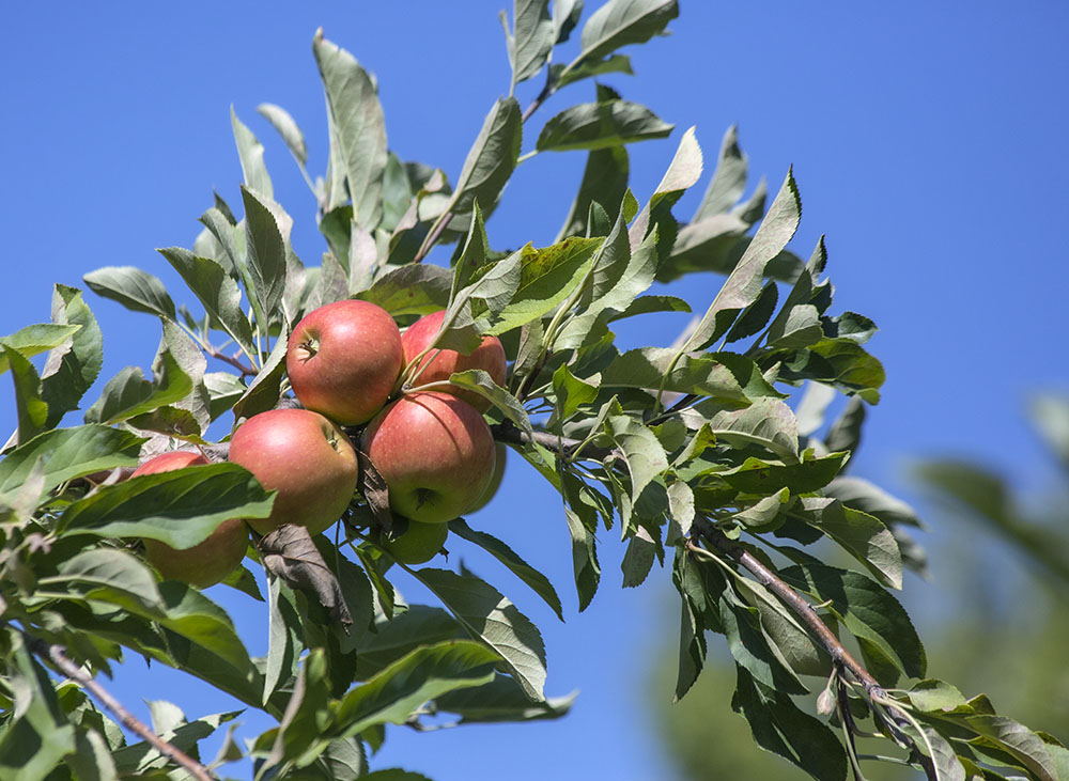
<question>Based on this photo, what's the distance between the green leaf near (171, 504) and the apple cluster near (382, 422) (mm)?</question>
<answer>143 mm.</answer>
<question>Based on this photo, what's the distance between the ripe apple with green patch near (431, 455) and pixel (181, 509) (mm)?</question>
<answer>139 mm.</answer>
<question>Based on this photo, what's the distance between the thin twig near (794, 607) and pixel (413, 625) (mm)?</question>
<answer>247 mm.</answer>
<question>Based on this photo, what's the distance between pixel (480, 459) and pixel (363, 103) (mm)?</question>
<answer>343 mm.</answer>
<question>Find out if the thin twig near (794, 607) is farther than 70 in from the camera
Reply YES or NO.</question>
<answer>NO.</answer>
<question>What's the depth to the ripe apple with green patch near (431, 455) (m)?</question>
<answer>0.792 m.</answer>
